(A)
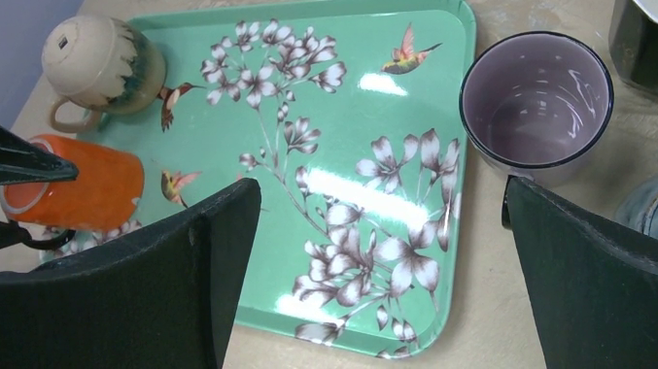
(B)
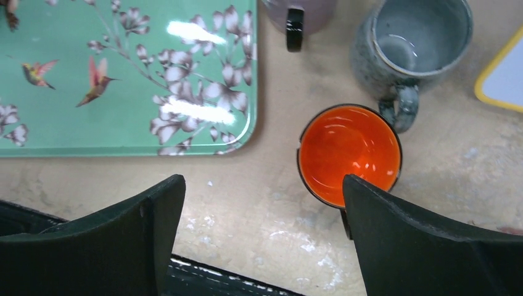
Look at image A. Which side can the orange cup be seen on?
left

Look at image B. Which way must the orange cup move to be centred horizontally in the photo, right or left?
left

